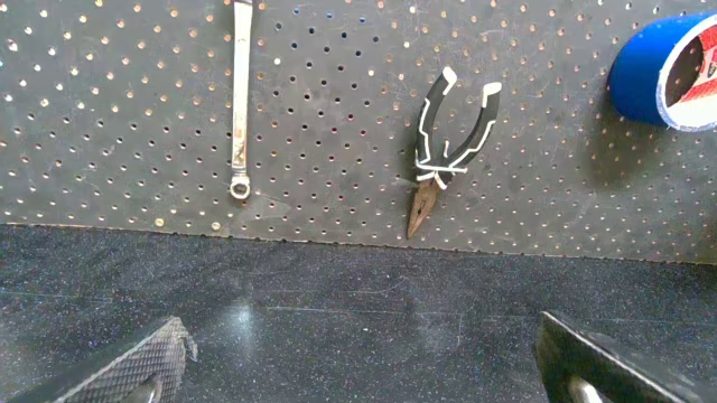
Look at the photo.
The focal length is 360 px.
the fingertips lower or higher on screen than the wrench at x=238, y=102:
Lower.
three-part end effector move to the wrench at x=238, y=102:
Left: 108 millimetres; up: 15 millimetres; forward: 227 millimetres.
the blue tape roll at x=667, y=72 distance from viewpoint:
278 millimetres.
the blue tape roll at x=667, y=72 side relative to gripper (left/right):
Right.
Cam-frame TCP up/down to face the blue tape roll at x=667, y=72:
Up.
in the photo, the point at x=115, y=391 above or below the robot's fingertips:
Below.
